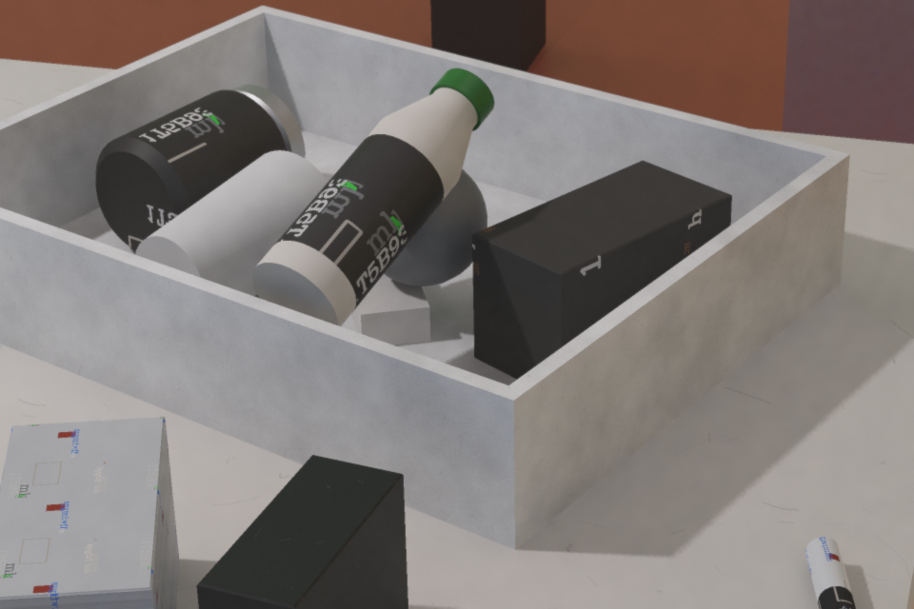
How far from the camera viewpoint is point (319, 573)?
0.783 m

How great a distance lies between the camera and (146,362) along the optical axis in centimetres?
102.2

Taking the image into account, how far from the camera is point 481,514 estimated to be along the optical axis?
36.29 inches

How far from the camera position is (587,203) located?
3.457 feet

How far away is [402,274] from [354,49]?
0.796 ft

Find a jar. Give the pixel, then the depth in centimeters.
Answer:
(188, 157), 113.3 centimeters

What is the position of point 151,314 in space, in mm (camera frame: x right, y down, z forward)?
(-144, 5, 1005)

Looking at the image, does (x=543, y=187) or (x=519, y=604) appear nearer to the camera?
(x=519, y=604)

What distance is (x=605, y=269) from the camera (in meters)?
1.009

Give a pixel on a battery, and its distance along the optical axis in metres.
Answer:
(828, 575), 0.873 metres

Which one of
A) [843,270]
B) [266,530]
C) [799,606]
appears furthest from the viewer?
[843,270]

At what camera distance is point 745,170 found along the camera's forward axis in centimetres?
112.6

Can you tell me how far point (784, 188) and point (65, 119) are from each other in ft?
1.322

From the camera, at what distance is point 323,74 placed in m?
1.286

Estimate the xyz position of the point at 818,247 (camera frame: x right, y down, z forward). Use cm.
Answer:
(18.6, -2.9, 109.3)

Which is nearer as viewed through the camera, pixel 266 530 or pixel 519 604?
pixel 266 530

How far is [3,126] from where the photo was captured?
114.8cm

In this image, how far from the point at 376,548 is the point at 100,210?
0.452m

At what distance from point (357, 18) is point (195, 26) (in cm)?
29.1
